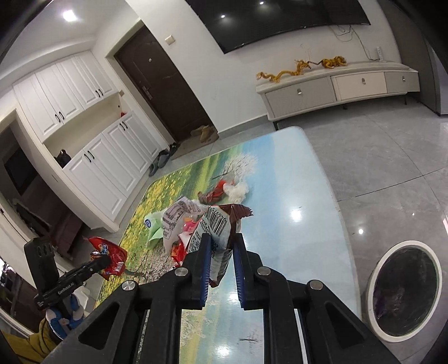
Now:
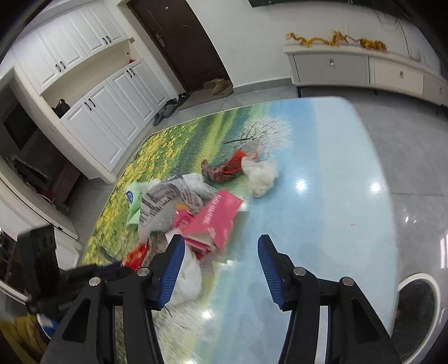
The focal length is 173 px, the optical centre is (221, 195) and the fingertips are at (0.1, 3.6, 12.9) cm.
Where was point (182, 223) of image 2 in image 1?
[190, 228]
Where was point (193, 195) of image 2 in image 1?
[195, 206]
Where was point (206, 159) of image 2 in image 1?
[200, 191]
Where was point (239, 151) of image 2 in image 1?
[221, 180]
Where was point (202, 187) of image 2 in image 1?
[200, 205]
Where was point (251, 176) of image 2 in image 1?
[230, 194]
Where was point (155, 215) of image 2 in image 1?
[172, 229]
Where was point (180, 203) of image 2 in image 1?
[187, 217]
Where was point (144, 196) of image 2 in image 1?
[164, 215]
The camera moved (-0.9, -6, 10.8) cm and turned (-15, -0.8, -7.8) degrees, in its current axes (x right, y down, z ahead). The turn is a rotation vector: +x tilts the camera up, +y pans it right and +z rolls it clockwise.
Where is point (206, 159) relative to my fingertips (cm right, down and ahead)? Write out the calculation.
Same point in image 1: (200, 191)
Lens distortion: too large to triangulate
Depth: about 30.0 cm
Right of the camera = (x - centre x) * depth / focal length = (206 - 221) * 30.0 / 173 = -2.6 cm
Down from the camera = (y - centre y) * depth / focal length = (159 - 195) * 30.0 / 173 = -6.2 cm
Offset = (right, down, depth) - fingertips = (-2.6, -6.2, 30.0) - (0.1, 3.6, 12.9) = (-2.7, -9.8, 17.1) cm
If I closed now, would that point be between the fingertips? no
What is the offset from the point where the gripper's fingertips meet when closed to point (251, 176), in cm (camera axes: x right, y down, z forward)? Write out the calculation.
Same point in image 1: (230, 194)
Lens distortion: small
Without the rotation = (230, 194) rotated by (15, 0.8, 7.8) degrees = (236, 149)
Shift in y = 149 - 176 = -27 px
Pixels from centre = 149 - 195 = -46 px
Depth = (focal length * move down - pixels from centre * move ahead) / shift = (173 * (-6) - (-46) * 10.8) / (-27) = (-1038 - (-496.8)) / (-27) = -541.2 / (-27) = 20.0 cm
Right of the camera = (x - centre x) * depth / focal length = (251 - 221) * 20.0 / 173 = 3.5 cm
Down from the camera = (y - centre y) * depth / focal length = (176 - 195) * 20.0 / 173 = -2.2 cm
Offset = (right, down, depth) - fingertips = (3.5, -2.2, 20.0) - (0.1, 3.6, 12.9) = (3.4, -5.8, 7.1) cm
If I closed now, would that point be between the fingertips? no
